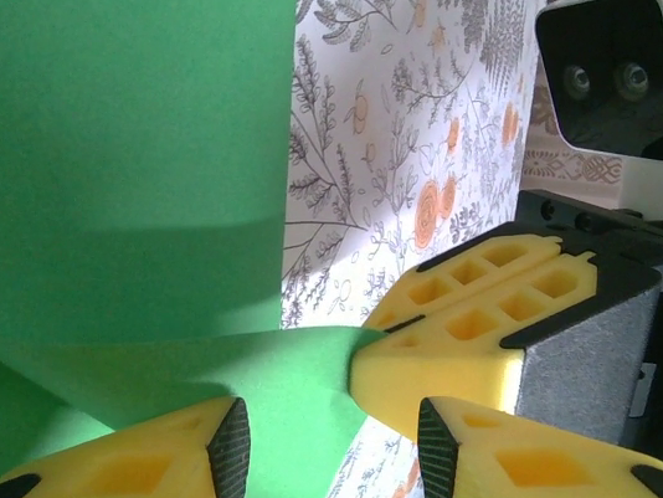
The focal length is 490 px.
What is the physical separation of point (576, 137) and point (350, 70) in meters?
0.075

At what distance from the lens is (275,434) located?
11.2 cm

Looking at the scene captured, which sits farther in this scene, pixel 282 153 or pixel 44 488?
pixel 282 153

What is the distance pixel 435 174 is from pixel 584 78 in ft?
0.475

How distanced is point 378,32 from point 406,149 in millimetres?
61

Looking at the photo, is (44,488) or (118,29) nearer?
(44,488)

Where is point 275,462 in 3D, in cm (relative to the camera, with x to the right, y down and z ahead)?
(-1.4, 5.2, 11.7)

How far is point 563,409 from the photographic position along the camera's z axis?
0.107 metres

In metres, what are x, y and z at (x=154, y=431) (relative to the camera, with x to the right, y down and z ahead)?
(-0.028, 0.029, 0.076)

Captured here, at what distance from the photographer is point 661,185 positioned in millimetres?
141

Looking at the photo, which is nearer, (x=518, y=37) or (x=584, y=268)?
(x=584, y=268)

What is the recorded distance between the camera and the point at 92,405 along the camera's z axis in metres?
0.084

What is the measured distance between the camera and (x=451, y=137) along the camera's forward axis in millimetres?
284

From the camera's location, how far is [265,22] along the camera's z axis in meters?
0.120

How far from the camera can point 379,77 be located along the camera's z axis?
0.184 meters

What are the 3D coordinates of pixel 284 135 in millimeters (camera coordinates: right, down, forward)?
(-13, -32, 137)

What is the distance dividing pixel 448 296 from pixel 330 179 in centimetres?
6.2

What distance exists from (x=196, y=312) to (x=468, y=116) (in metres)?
0.249

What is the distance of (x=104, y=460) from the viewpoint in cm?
6.8

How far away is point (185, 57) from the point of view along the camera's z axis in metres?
0.100

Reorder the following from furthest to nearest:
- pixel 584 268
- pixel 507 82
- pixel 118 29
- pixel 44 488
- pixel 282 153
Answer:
pixel 507 82 → pixel 282 153 → pixel 584 268 → pixel 118 29 → pixel 44 488

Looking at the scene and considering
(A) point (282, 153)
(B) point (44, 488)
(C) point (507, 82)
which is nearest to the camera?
(B) point (44, 488)

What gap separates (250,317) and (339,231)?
5.5cm
